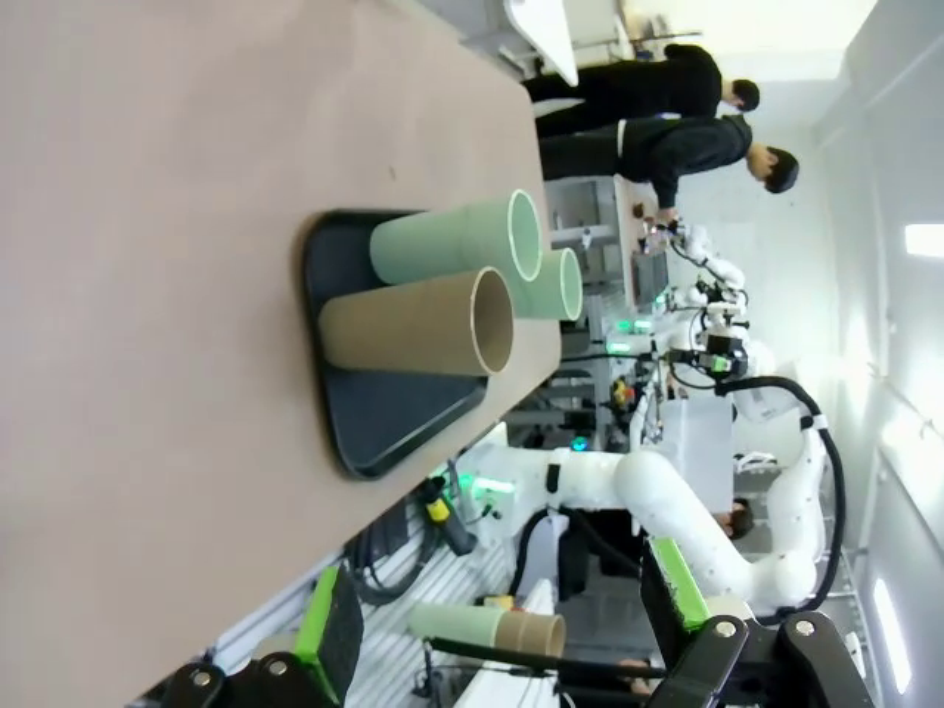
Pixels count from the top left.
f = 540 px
**Question:** Quick check: the brown cup wider than 3 centimetres?
a. No
b. Yes
**Answer:** b

**Question:** Farther one, the tray or the brown cup?
a. the brown cup
b. the tray
**Answer:** b

**Question:** What is the real-world size of the brown cup at its longest?
a. 81 centimetres
b. 17 centimetres
c. 28 centimetres
d. 48 centimetres
**Answer:** b

